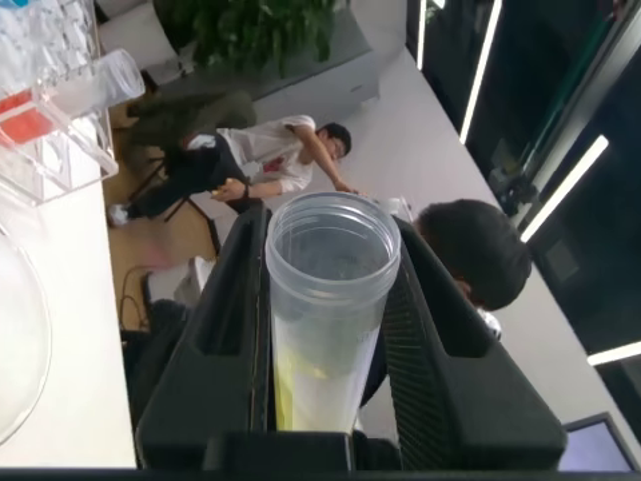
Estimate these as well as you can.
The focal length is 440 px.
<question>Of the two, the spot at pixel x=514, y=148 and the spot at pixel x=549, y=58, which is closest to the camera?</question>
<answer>The spot at pixel x=549, y=58.</answer>
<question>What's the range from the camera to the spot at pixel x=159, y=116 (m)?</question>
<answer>Approx. 2.29 m.</answer>
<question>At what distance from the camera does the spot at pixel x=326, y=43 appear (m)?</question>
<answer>Approx. 3.00 m.</answer>
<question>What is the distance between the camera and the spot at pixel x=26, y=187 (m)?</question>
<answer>Approx. 0.31 m.</answer>
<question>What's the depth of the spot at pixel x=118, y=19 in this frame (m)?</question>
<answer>Approx. 2.69 m.</answer>
